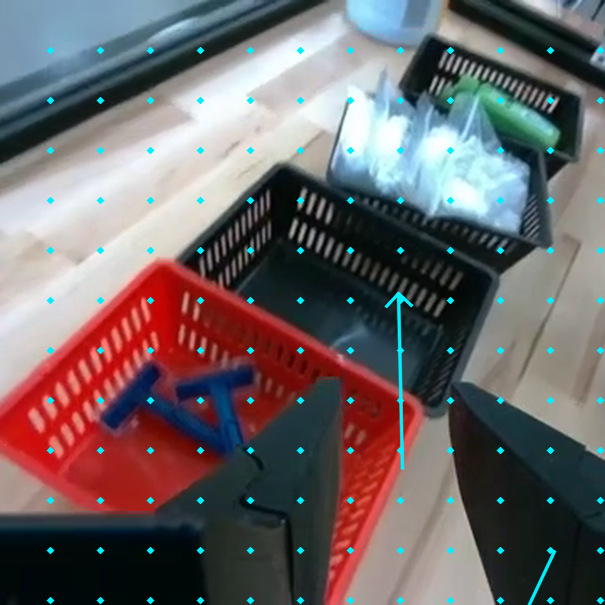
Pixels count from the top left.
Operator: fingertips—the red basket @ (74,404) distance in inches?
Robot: About 7.8 inches.
